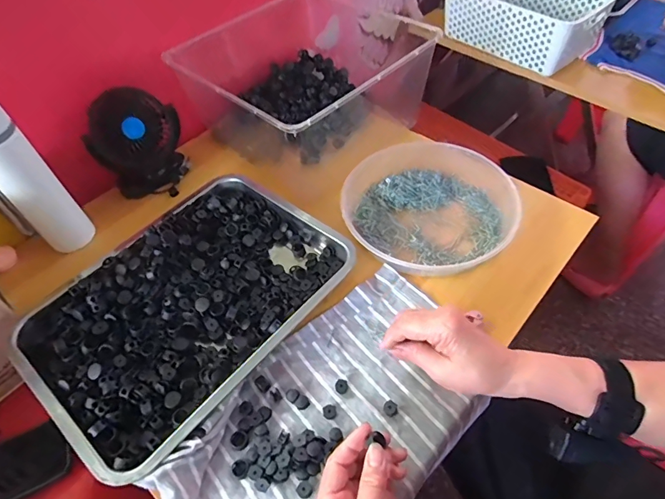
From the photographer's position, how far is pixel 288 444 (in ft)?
1.34

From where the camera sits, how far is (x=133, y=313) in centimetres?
50.4

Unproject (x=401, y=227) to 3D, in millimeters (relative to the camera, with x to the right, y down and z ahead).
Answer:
(92, -30, 569)

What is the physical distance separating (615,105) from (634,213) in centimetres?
32.1

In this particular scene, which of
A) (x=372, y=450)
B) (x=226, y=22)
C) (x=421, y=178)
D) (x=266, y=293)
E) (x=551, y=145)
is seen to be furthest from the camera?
(x=551, y=145)

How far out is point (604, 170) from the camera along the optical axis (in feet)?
3.26

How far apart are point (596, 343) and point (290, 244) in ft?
2.79

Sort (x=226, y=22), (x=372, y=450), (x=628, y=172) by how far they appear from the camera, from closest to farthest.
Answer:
(x=372, y=450), (x=226, y=22), (x=628, y=172)

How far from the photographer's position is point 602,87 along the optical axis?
2.689 feet

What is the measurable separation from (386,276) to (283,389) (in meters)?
0.18

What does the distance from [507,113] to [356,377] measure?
1294 millimetres

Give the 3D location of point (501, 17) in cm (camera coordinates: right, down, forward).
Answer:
(33.0, -45.1, 83.1)

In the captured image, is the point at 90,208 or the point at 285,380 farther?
the point at 90,208

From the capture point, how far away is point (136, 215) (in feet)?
2.15

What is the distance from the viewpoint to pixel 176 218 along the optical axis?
566 millimetres

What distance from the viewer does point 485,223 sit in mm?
563

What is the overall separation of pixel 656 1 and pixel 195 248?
1.16m

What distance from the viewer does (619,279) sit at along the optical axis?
1059 millimetres

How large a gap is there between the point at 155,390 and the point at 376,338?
23.9 cm

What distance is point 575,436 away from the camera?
1.249 ft

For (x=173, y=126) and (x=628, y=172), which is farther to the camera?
(x=628, y=172)

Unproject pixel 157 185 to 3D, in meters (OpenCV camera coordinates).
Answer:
(-0.266, -0.097, 0.657)

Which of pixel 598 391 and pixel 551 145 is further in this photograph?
pixel 551 145
